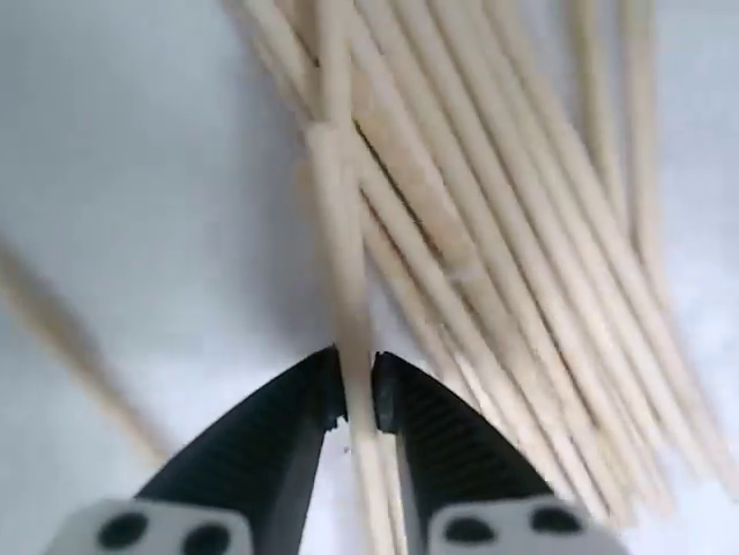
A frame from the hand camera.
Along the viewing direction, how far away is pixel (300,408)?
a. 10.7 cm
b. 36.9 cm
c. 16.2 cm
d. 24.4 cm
a. 10.7 cm
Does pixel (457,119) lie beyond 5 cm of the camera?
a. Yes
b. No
a. Yes
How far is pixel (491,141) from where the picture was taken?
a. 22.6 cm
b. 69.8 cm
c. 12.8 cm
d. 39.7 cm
c. 12.8 cm
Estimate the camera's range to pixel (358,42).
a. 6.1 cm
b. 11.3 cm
b. 11.3 cm
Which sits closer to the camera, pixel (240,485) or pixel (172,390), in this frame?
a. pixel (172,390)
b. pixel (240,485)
b. pixel (240,485)
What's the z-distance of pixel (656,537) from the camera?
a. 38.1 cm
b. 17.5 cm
b. 17.5 cm
